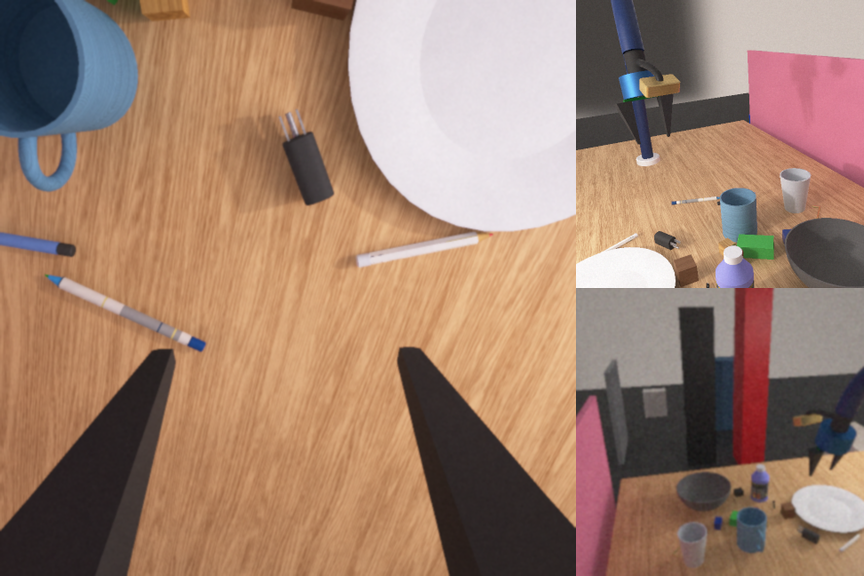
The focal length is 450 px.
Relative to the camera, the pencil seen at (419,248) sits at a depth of 37 cm.
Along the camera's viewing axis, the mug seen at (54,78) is 32 cm out.
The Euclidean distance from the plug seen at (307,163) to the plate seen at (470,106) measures 13 cm.
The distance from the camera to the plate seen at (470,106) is 34 cm.
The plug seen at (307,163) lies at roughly 32 cm from the camera.
